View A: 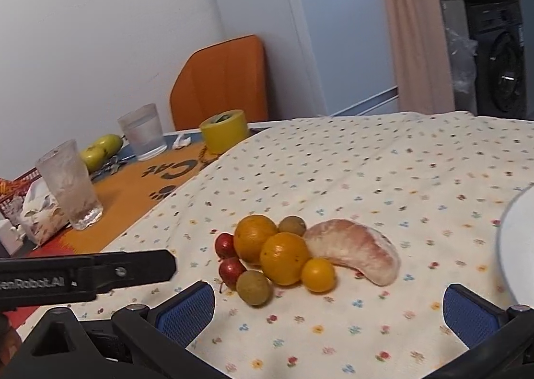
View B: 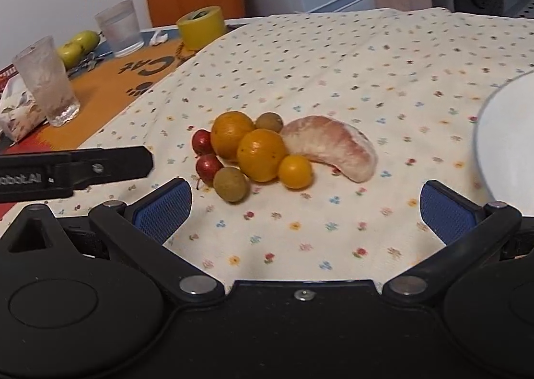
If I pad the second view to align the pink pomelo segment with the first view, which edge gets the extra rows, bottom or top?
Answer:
top
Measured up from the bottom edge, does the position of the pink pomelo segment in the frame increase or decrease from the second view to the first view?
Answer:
decrease
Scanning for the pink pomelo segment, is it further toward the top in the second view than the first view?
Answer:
yes
